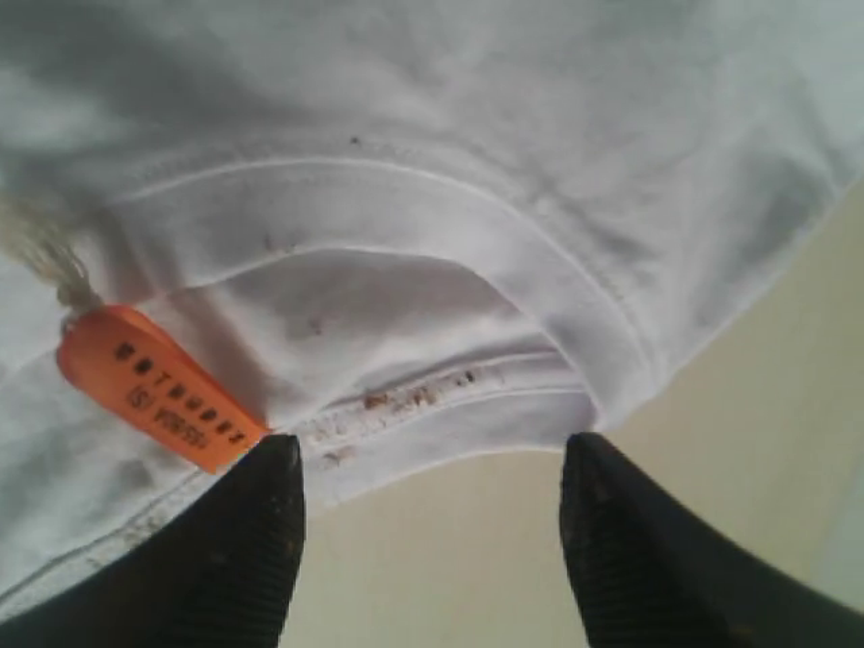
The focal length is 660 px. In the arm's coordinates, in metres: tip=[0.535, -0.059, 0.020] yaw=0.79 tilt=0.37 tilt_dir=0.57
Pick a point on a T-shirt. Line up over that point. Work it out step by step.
T-shirt: pixel (446, 230)
Spot straight below the gripper: (385, 392)
Gap right in the image ≈ 0.014 m
Gap up in the image ≈ 0.036 m
Image right, in the arm's axes = (cos(yaw), sin(yaw)) = (cos(0.79), sin(0.79)) = (0.704, 0.710)
Image up, in the arm's axes = (-sin(yaw), cos(yaw)) = (-0.710, 0.704)
Move = gap right × image right + gap up × image up = 0.014 × (0.704, 0.710) + 0.036 × (-0.710, 0.704) = (-0.016, 0.035) m
Target = tip + move = (0.535, -0.059) + (-0.016, 0.035) = (0.519, -0.024) m
Length of the move = √((-0.016)² + 0.035²) = 0.038 m
Already lined up (within 0.02 m)? 0.038 ≥ 0.02, so no
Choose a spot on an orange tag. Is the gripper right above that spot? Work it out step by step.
Orange tag: pixel (115, 354)
Spot straight below the gripper: (385, 392)
Gap right in the image ≈ -0.049 m
Gap up in the image ≈ 0.029 m
Image right, in the arm's axes = (cos(yaw), sin(yaw)) = (cos(0.79), sin(0.79)) = (0.704, 0.710)
Image up, in the arm's axes = (-sin(yaw), cos(yaw)) = (-0.710, 0.704)
Move = gap right × image right + gap up × image up = -0.049 × (0.704, 0.710) + 0.029 × (-0.710, 0.704) = (-0.055, -0.014) m
Target = tip + move = (0.535, -0.059) + (-0.055, -0.014) = (0.480, -0.073) m
Length of the move = √((-0.055)² + (-0.014)²) = 0.057 m
Lined up (within 0.02 m)? 0.057 ≥ 0.02, so no
